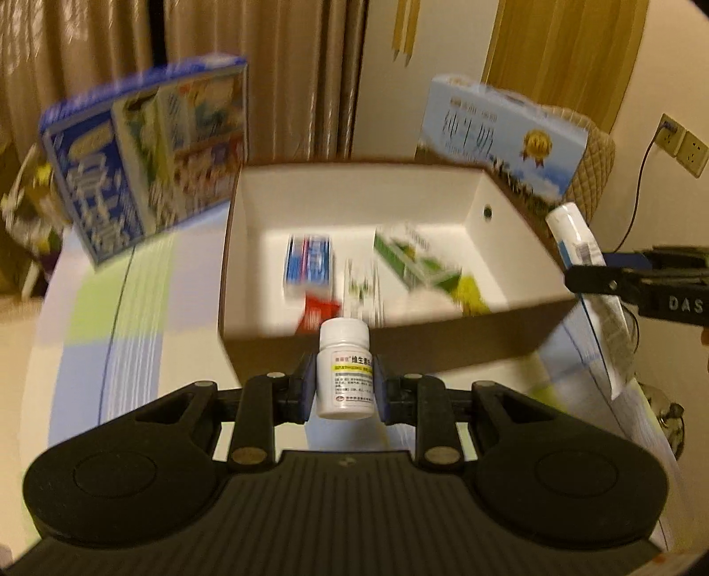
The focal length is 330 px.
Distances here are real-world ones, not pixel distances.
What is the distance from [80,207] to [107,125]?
0.11 metres

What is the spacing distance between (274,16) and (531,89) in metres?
1.03

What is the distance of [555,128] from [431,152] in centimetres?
22.9

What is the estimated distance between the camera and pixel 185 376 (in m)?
0.30

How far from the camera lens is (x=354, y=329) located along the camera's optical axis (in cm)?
15.4

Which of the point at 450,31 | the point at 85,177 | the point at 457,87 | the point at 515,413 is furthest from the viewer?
the point at 450,31

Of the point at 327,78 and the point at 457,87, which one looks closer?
the point at 457,87

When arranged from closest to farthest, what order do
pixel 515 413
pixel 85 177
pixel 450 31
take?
pixel 515 413, pixel 85 177, pixel 450 31

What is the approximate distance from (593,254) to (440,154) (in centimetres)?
40.6

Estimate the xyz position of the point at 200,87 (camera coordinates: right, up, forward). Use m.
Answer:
(-0.183, 0.244, 0.335)

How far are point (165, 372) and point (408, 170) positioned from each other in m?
0.38

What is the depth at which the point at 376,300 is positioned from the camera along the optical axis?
1.193ft

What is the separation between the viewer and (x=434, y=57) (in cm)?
65.5

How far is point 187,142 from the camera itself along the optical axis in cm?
37.4

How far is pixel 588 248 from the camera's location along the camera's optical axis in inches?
7.46

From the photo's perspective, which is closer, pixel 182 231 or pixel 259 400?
pixel 259 400

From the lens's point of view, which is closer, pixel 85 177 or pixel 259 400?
pixel 259 400

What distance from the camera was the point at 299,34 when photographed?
1.01m

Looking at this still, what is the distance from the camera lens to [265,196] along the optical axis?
41.0 centimetres

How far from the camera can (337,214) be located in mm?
456

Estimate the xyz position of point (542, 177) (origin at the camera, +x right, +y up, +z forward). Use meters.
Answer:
(0.309, 0.163, 0.436)

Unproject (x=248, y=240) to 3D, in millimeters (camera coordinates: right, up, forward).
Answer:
(-134, 56, 440)

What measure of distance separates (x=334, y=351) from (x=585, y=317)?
458mm
